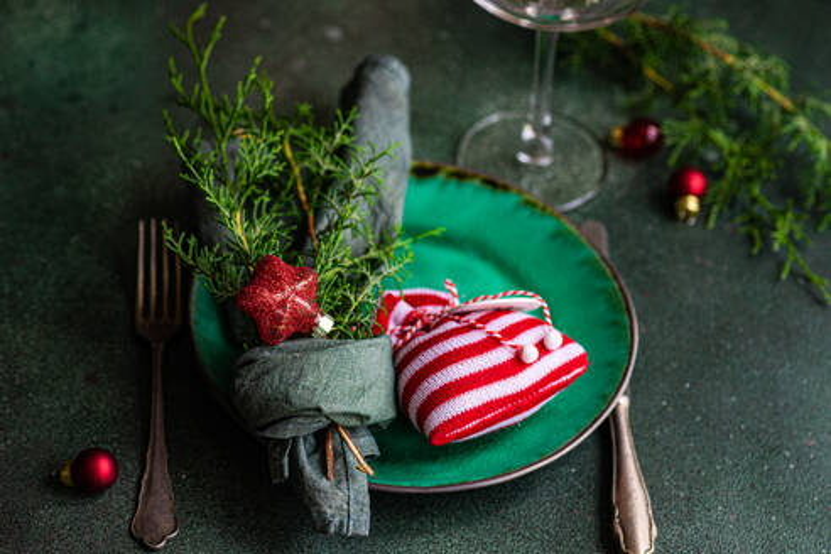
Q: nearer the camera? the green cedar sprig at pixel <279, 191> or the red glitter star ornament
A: The red glitter star ornament is nearer.
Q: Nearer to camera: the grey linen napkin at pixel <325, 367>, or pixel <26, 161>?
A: The grey linen napkin at pixel <325, 367>, I think.
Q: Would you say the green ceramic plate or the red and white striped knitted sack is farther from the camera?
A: Farther: the green ceramic plate
